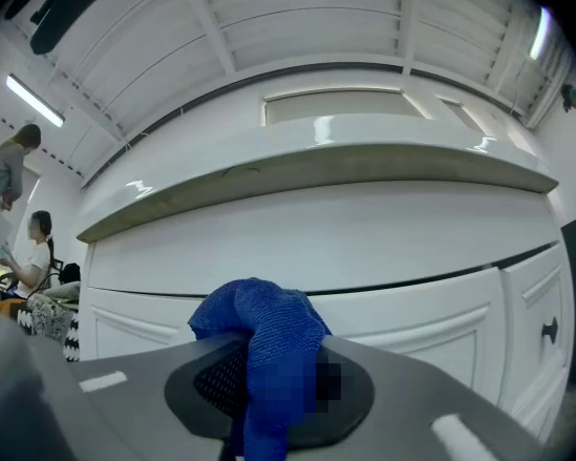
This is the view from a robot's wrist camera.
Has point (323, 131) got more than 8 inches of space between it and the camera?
No
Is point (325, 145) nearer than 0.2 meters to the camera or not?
Yes
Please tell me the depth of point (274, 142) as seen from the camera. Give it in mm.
123 millimeters
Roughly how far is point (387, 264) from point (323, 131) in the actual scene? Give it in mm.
116 millimeters
